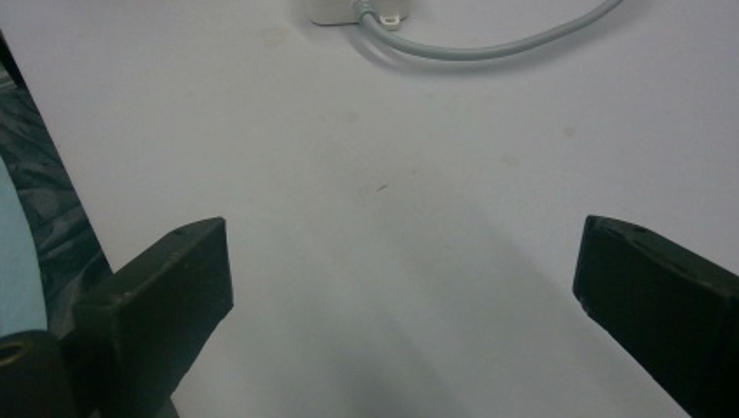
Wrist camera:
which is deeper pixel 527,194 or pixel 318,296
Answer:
pixel 527,194
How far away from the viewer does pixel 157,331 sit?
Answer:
~0.067m
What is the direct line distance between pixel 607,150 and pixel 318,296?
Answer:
~0.167m
